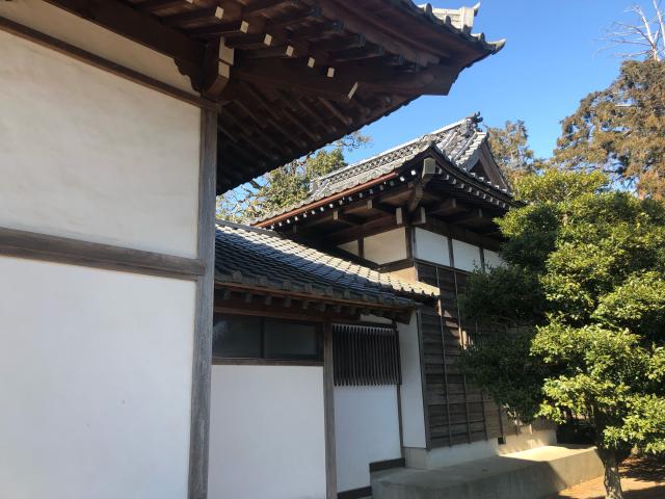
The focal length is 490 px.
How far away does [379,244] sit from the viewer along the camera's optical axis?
30.8ft

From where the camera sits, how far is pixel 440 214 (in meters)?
9.43

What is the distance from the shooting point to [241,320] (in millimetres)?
5629

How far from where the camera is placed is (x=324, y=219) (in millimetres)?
9367

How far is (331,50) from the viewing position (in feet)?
13.0

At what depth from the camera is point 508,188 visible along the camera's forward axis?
13586mm

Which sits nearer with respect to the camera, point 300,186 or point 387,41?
point 387,41

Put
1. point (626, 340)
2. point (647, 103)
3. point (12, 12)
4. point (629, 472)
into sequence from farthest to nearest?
point (647, 103), point (629, 472), point (626, 340), point (12, 12)

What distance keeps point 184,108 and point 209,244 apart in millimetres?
1187

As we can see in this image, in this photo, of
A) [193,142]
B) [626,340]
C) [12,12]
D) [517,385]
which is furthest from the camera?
[517,385]

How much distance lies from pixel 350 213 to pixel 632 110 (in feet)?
67.0

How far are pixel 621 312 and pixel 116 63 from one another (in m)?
5.33

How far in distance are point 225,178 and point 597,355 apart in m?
4.77

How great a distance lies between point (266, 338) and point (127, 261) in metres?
2.69

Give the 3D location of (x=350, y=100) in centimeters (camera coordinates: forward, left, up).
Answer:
(459, -17, 141)

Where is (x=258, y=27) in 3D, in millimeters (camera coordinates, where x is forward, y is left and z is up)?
(3598, 551, 1644)

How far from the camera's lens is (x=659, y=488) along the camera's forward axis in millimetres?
9227

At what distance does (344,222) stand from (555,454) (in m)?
6.19

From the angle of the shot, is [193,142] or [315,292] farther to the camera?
[315,292]

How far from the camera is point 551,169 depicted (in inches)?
275

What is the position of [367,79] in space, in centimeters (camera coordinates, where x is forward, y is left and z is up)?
(428, -31, 150)

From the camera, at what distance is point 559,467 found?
914 cm

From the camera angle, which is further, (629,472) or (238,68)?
(629,472)
